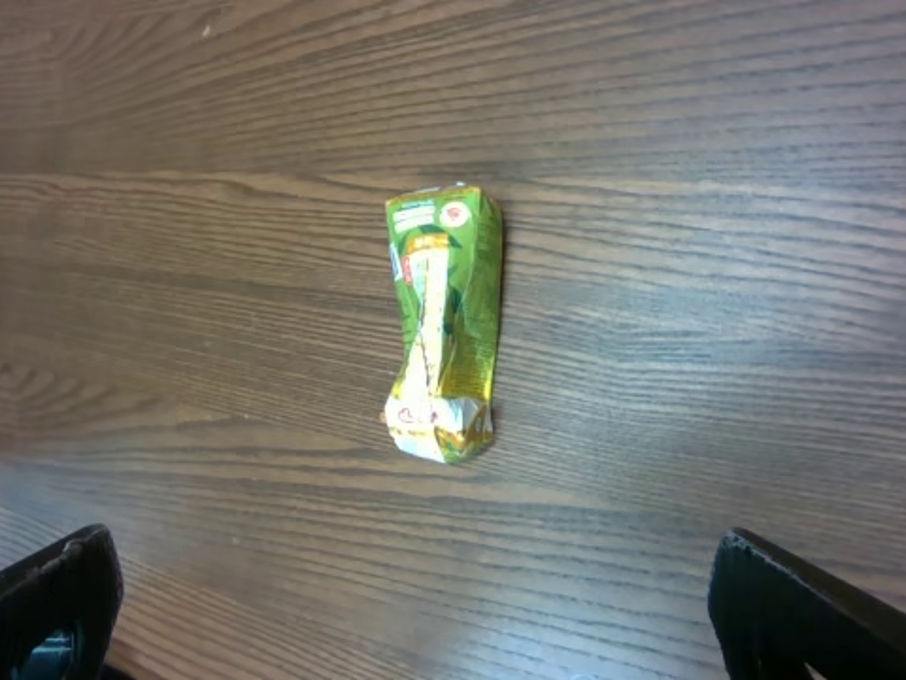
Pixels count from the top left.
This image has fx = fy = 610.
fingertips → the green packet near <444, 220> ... 23.1 centimeters.
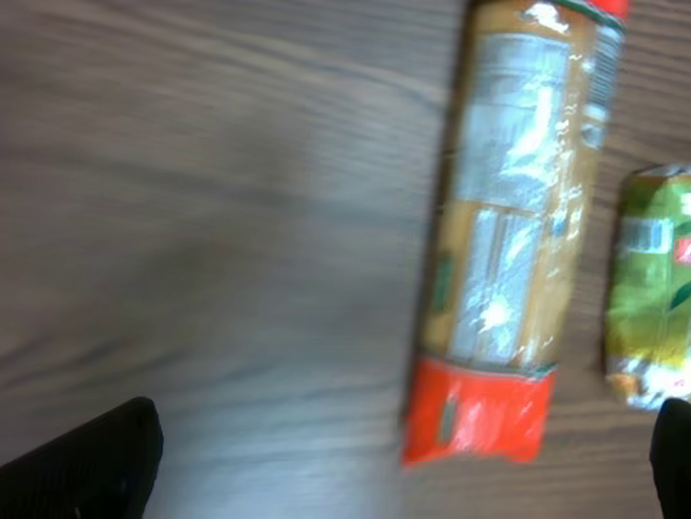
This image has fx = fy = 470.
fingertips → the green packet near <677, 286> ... 22.6 centimeters.
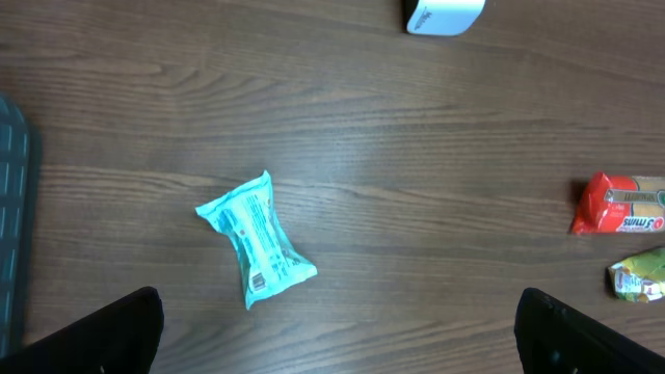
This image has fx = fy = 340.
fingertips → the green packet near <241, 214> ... 27.3 centimeters.
